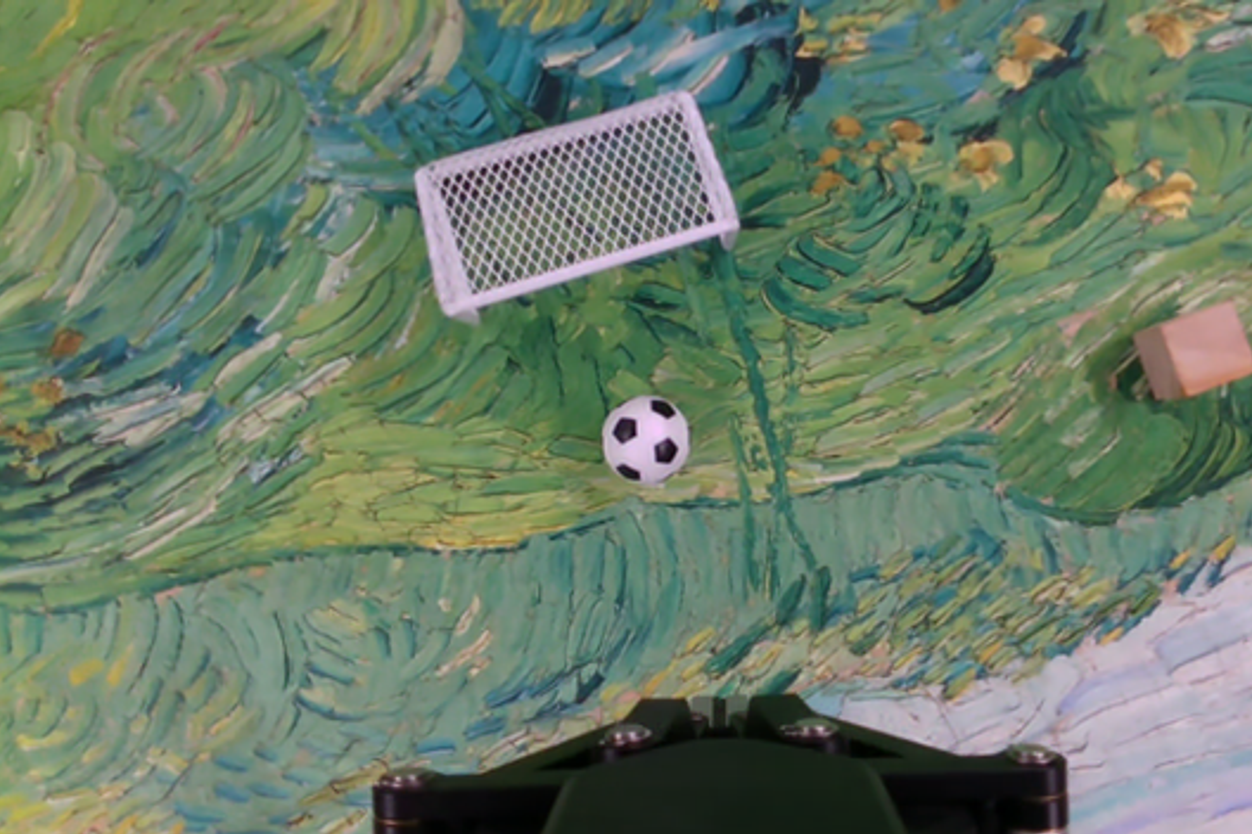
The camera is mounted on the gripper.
The breadth of the toy soccer ball is about 3.4 cm.
From the viewpoint of this photo, the toy soccer ball is 41.5 cm away.
